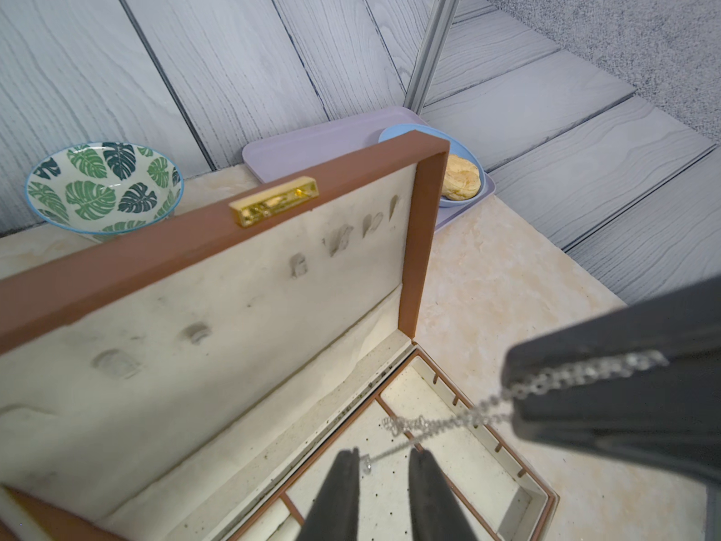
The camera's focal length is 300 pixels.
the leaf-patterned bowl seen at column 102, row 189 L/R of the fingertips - left
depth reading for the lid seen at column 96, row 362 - 10.0 centimeters
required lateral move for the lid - left
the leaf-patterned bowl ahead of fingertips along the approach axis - 27.0 centimeters
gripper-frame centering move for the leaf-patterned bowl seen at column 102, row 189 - left: 29.0 centimeters; up: 2.5 centimeters
